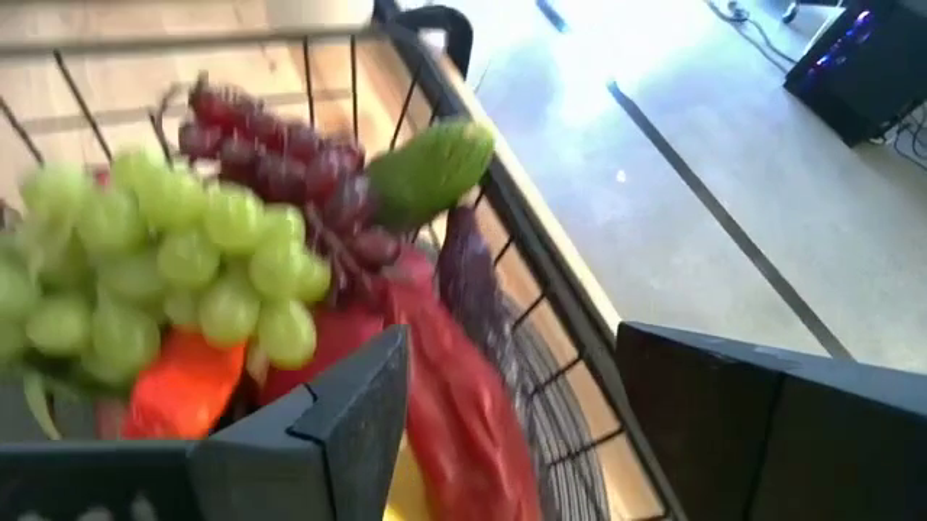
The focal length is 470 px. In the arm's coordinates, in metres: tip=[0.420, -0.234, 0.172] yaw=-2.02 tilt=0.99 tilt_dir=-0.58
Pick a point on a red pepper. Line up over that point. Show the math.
Red pepper: at (184, 388)
Spot straight below the gripper: (468, 413)
Gap right in the image ≈ -0.094 m
Gap up in the image ≈ 0.006 m
Image right, in the arm's axes = (cos(yaw), sin(yaw)) = (cos(-2.02), sin(-2.02)) = (-0.434, -0.901)
Image up, in the arm's axes = (-sin(yaw), cos(yaw)) = (0.901, -0.434)
Move = gap right * image right + gap up * image up = -0.094 * (-0.434, -0.901) + 0.006 * (0.901, -0.434) = (0.046, 0.082) m
Target = tip + move = (0.420, -0.234) + (0.046, 0.082) = (0.466, -0.152) m
Length of the move = sqrt(0.046^2 + 0.082^2) = 0.094 m
Lined up to begin with (within 0.02 m)? 0.094 >= 0.02, so no
